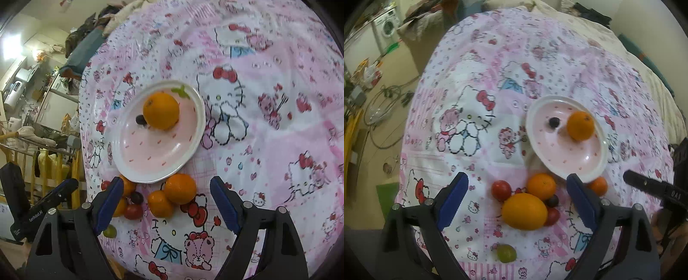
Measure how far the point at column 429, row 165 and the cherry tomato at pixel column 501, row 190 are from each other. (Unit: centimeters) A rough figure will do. 13
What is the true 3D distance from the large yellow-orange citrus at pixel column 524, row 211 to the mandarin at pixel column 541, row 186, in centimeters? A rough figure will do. 5
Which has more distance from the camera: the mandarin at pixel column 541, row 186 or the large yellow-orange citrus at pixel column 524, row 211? mandarin
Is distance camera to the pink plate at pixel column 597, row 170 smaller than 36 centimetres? Yep.
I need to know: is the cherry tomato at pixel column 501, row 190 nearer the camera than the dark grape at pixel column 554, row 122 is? Yep.
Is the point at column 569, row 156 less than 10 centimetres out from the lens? Nope.
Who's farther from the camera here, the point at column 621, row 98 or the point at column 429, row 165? point at column 621, row 98
